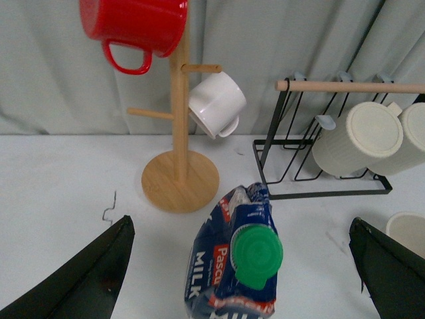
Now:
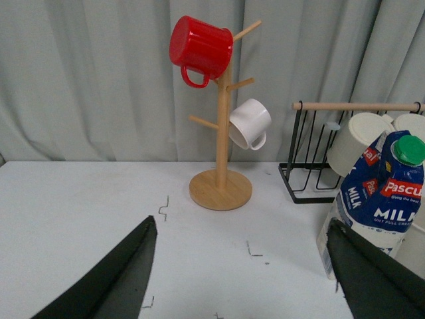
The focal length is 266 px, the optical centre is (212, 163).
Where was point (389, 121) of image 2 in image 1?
[396, 113]
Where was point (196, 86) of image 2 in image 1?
[132, 72]
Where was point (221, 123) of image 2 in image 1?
[176, 112]
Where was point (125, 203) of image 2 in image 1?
[59, 205]
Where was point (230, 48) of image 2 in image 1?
[182, 11]
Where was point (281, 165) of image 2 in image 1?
[256, 142]
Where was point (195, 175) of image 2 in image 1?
[150, 159]
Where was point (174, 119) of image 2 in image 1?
[116, 88]
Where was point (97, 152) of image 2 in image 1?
[19, 126]
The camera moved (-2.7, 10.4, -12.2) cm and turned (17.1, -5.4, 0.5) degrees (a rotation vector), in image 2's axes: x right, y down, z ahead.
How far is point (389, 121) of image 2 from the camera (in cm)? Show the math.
Same point in image 1: (396, 113)
Lens distortion: small
With the camera's turn undone = (396, 113) rotated by (-17.1, 5.4, -0.5) degrees = (433, 191)
Shift in y = 191 - 121 = 70 px
Pixels from centre = 191 - 163 = 28 px
Depth = (focal length * move down - pixels from centre * move ahead) / shift = (266 * 10.4 - 28 * (-12.2)) / 70 = (2766.4 - (-341.6)) / 70 = 3108 / 70 = 44.4 cm
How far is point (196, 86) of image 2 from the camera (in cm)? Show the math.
Same point in image 1: (132, 72)
Lens distortion: small
With the camera's turn undone = (132, 72) rotated by (-17.1, 5.4, -0.5) degrees = (162, 156)
Shift in y = 156 - 86 = 70 px
Pixels from centre = 156 - 163 = -7 px
Depth = (focal length * move down - pixels from centre * move ahead) / shift = (266 * 10.4 - (-7) * (-12.2)) / 70 = (2766.4 - 85.4) / 70 = 2681 / 70 = 38.3 cm
